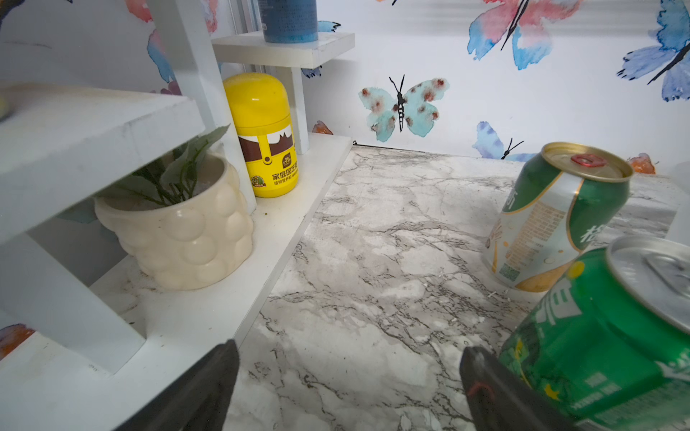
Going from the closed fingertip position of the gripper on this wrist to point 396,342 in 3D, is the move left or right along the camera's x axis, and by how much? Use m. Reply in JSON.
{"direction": "right", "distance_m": 0.038}

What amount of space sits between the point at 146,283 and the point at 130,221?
8.3 centimetres

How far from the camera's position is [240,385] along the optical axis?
0.555 ft

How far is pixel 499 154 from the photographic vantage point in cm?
43.5

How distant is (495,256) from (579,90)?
1.065ft

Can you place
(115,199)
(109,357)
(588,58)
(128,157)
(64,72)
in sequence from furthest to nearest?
(588,58), (64,72), (115,199), (109,357), (128,157)

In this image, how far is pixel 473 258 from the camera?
257mm

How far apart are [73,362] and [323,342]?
17.1 cm

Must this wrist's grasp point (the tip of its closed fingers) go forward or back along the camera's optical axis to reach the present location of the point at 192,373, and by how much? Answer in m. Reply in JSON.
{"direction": "back", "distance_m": 0.018}

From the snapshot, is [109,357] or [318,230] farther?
[318,230]

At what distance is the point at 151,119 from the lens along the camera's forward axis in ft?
0.330

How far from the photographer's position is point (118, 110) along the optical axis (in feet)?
0.335

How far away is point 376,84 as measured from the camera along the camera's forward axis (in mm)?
424

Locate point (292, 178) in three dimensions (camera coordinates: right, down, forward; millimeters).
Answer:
(-70, -48, 303)

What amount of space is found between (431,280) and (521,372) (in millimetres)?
96

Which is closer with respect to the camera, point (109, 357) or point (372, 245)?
point (109, 357)

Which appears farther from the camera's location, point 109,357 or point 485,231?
point 485,231

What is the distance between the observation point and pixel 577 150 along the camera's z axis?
18.3 centimetres

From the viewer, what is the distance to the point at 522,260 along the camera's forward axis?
0.205m

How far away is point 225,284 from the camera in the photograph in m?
0.211

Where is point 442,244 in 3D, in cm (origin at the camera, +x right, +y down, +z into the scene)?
(10.5, 2.6, 27.0)

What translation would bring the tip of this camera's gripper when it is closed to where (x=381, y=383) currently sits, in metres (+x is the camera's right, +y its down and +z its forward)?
(0.023, 0.058, 0.076)

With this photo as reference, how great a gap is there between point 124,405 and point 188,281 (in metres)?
0.078

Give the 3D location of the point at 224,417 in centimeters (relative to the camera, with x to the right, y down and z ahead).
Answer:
(-4.8, 7.2, 9.4)

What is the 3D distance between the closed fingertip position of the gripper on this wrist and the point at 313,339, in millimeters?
108

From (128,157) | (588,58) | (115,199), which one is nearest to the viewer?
(128,157)

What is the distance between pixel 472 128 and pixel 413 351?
380 mm
